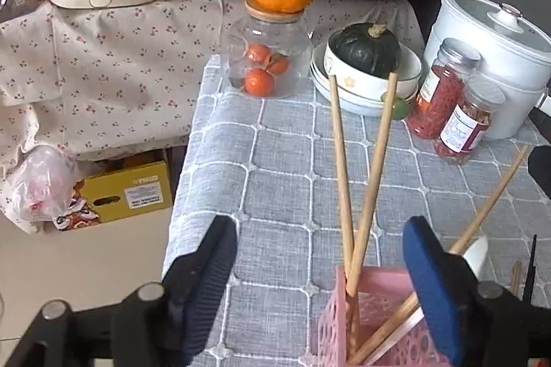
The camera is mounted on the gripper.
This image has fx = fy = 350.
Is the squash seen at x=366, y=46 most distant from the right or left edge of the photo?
Left.

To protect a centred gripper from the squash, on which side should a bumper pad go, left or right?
Right.

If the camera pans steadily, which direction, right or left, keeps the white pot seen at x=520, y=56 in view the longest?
Right.

